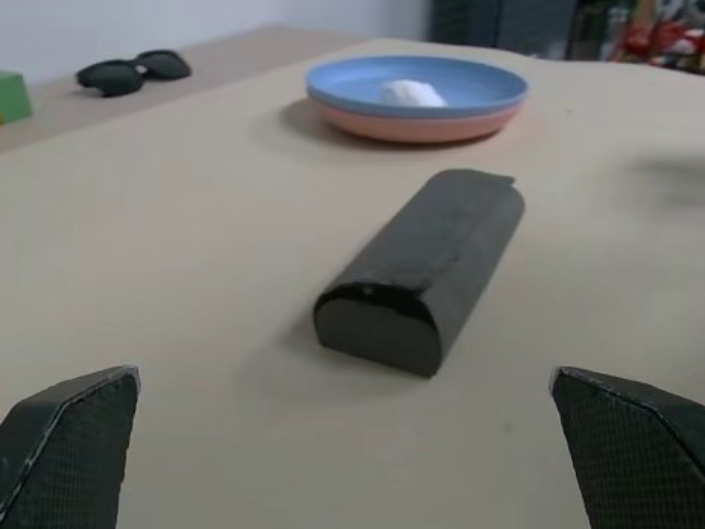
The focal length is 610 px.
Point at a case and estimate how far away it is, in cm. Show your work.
Location: (420, 272)
Edge pixels: (373, 236), (479, 297)
Size in the image = sqrt((479 - 373)^2 + (297 - 236)^2) = 122 px
True size ≈ 5.7 cm
Depth = focal length * true size / size in the image = 610 * 5.7 / 122 = 28.5 cm
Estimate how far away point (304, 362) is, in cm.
26.6
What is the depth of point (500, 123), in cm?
48.2
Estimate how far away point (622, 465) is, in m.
0.081
